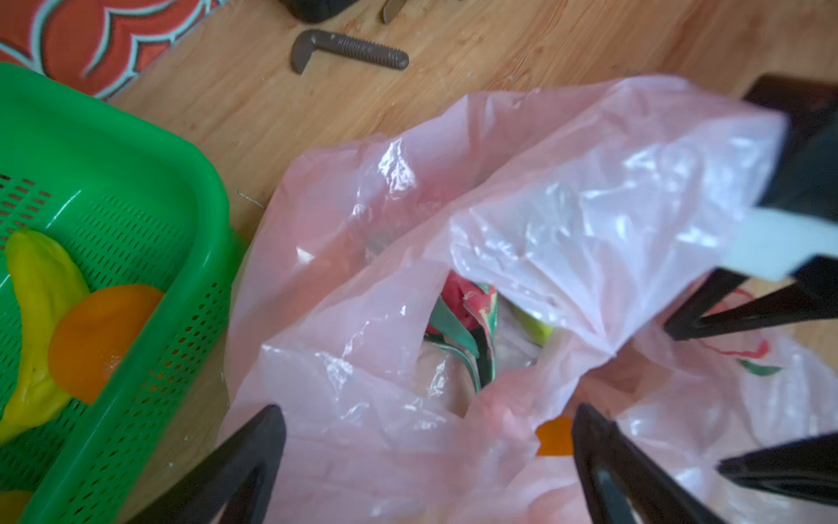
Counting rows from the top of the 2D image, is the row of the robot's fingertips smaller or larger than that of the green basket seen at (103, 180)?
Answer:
Larger
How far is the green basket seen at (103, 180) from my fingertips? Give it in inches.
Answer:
Roughly 14.9 inches
